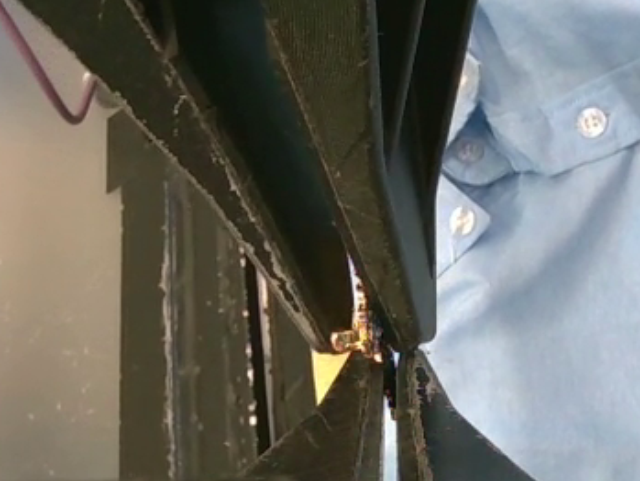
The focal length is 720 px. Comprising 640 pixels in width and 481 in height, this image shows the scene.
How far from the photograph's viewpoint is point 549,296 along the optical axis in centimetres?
27.1

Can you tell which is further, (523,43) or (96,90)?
(96,90)

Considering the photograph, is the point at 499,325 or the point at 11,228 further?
the point at 11,228

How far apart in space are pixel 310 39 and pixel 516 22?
0.21m

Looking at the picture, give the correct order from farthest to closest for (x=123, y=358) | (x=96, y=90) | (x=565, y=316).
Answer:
1. (x=96, y=90)
2. (x=123, y=358)
3. (x=565, y=316)

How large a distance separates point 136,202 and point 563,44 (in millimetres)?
325

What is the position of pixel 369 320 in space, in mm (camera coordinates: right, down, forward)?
(9, 14, 129)

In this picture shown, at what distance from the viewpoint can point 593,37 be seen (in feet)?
0.85

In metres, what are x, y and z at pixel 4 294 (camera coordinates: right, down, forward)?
(-0.247, 0.043, 0.594)

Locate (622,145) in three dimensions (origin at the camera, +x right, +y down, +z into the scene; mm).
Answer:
(117, -37, 269)

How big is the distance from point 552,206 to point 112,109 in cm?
38.5

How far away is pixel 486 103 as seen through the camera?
286 mm

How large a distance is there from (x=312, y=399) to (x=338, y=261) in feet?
0.82

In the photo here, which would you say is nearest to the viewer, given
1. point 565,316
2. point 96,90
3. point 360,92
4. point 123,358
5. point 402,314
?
point 360,92

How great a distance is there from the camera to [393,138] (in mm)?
118

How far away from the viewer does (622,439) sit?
0.808 ft

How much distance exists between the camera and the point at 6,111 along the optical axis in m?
0.69

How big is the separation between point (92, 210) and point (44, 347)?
104mm

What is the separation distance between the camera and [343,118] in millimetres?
105

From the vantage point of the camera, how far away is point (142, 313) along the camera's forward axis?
46.8cm

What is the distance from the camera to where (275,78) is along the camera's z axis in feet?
0.41

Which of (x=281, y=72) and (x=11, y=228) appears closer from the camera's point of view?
(x=281, y=72)

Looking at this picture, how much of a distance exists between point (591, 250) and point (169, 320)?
0.879 feet
